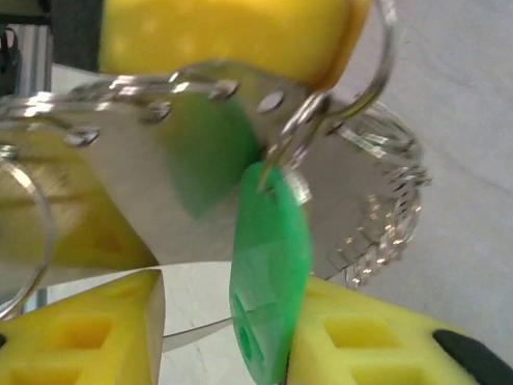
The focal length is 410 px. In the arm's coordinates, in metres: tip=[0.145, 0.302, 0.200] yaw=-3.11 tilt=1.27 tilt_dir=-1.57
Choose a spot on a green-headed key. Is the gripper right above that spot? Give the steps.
Green-headed key: at (271, 271)
Spot straight below the gripper: (218, 291)
Gap right in the image ≈ 0.008 m
Gap up in the image ≈ -0.008 m (as if seen from straight overhead; perspective puts the point's pixel above the landing spot)
Image right, in the arm's axes = (cos(yaw), sin(yaw)) = (cos(-3.11), sin(-3.11)) = (-1.000, -0.032)
Image up, in the arm's axes = (-sin(yaw), cos(yaw)) = (0.032, -1.000)
Move = gap right · image right + gap up · image up = 0.008 · (-1.000, -0.032) + (-0.008) · (0.032, -1.000) = (-0.008, 0.008) m
New position = tip + move = (0.145, 0.302) + (-0.008, 0.008) = (0.137, 0.310) m
Distance to move = √((-0.008)² + 0.008²) = 0.011 m
Lined up (within 0.02 m)? 0.011 < 0.02, so yes
